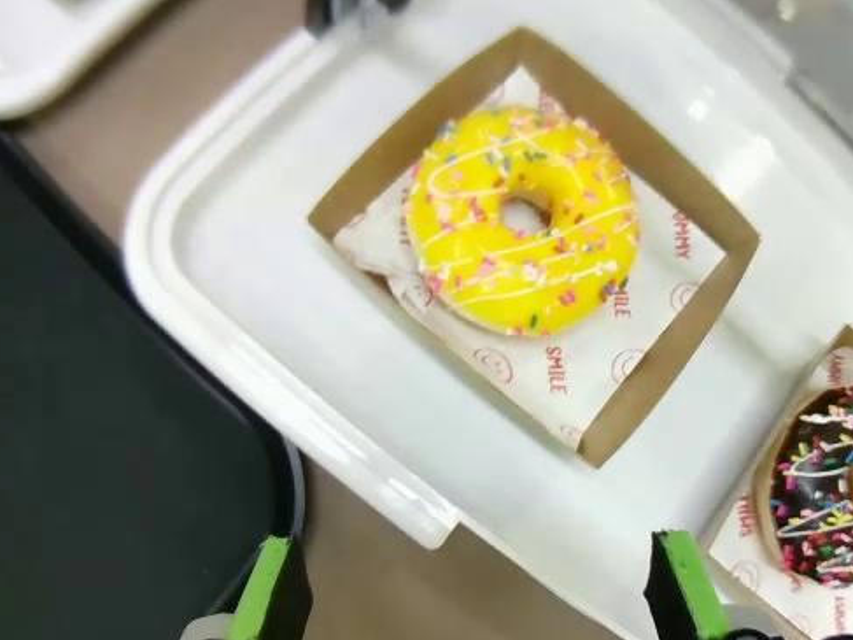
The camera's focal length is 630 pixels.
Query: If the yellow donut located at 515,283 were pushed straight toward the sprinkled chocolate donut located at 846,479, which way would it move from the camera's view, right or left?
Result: Right.
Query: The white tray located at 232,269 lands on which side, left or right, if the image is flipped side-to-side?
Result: Right.
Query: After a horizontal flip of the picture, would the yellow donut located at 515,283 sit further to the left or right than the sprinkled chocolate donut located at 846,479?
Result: Right.
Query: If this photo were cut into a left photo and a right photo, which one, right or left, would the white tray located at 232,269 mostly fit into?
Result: Left.
